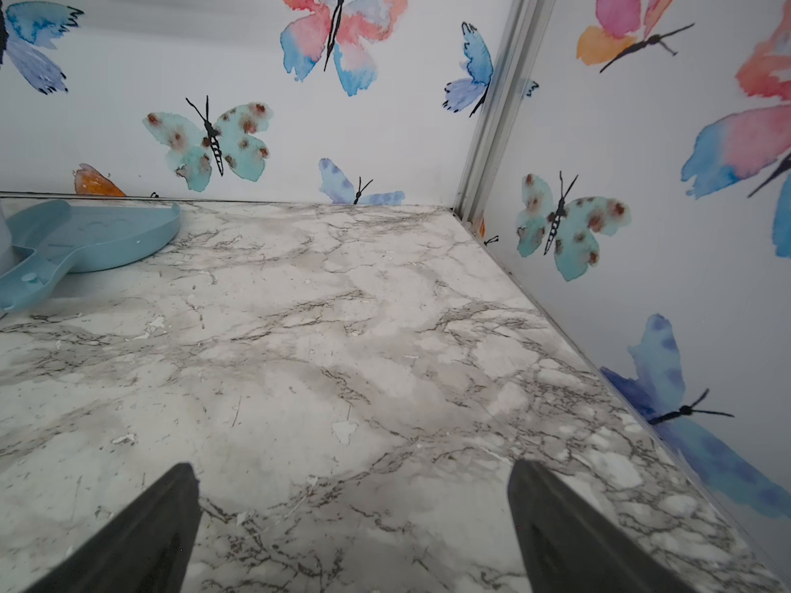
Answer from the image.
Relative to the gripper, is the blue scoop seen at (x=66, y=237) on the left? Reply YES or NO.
YES
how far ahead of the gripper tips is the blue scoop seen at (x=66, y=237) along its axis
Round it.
Counting only the direction the gripper points, the blue scoop seen at (x=66, y=237) is ahead of the jaw tips by 25 centimetres.
